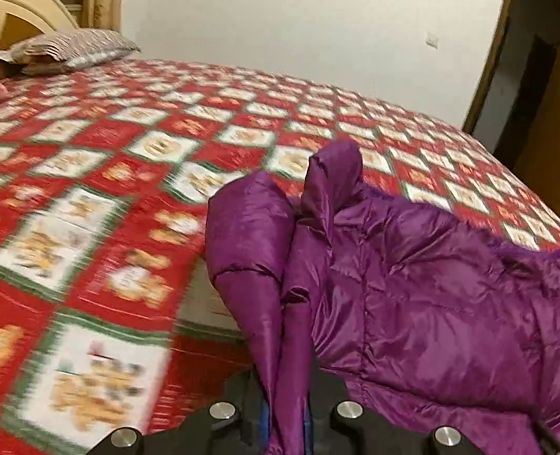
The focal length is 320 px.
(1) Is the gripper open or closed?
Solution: Closed on some fabric
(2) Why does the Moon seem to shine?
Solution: It reflects light from the Sun.
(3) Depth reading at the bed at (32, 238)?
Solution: 0.217 metres
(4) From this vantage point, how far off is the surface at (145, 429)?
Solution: 0.130 metres
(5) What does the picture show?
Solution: A gripper is holding a purple quilted garment over a bed covered with a red, white and green checked blanket with teddy bear pictures.
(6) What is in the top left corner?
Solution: There is a patterned pillow at the head of the bed.
